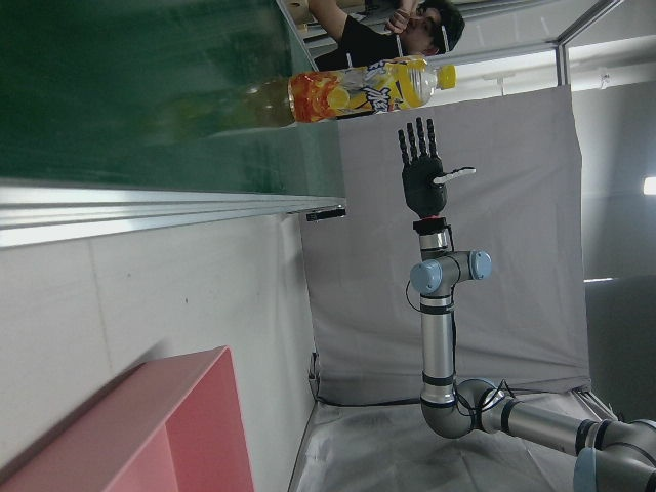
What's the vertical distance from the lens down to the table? 4.3in
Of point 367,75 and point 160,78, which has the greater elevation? point 367,75
